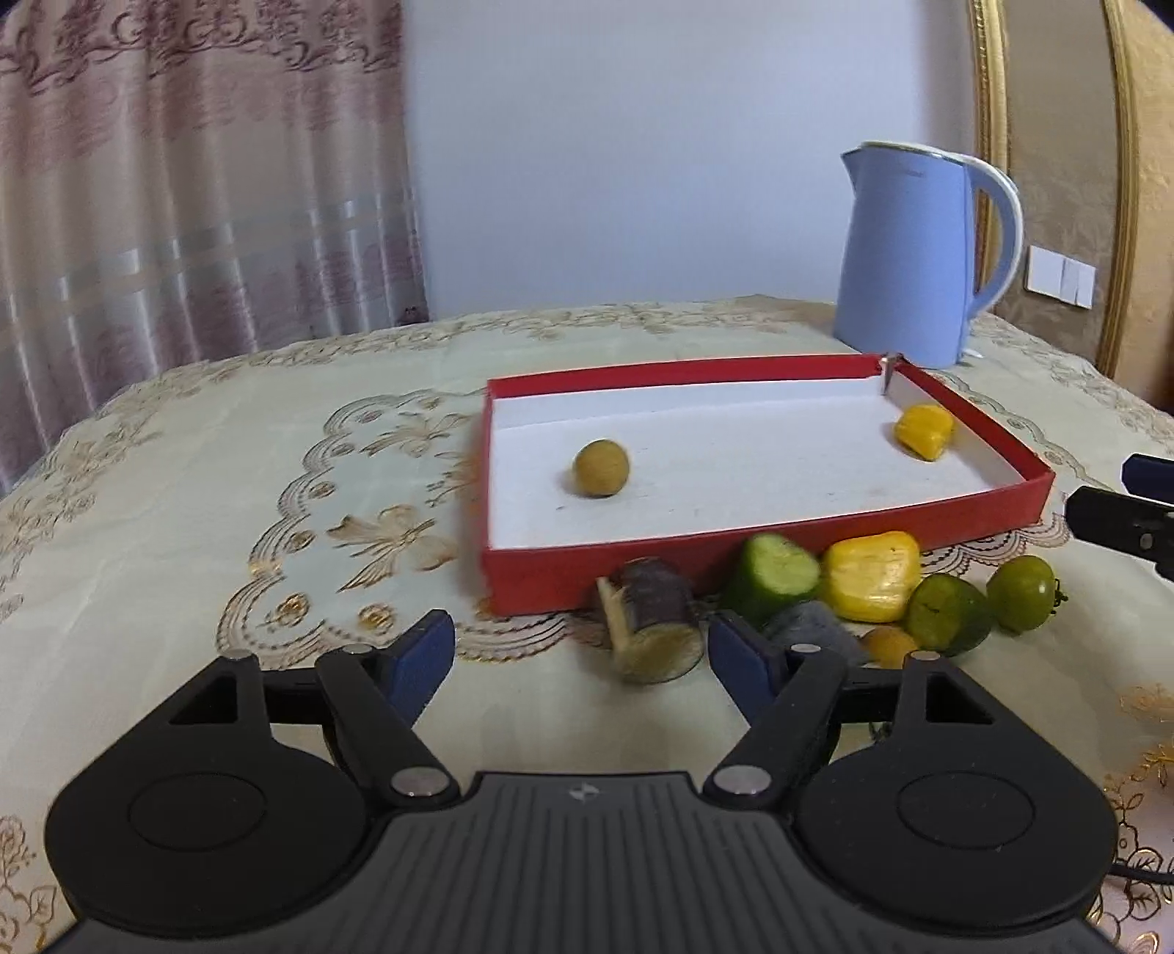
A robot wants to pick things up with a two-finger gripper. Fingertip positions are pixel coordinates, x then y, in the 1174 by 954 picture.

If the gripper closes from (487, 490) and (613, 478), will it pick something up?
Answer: No

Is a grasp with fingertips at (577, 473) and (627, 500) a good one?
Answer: Yes

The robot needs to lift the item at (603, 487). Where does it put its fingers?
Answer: [[538, 483], [663, 474]]

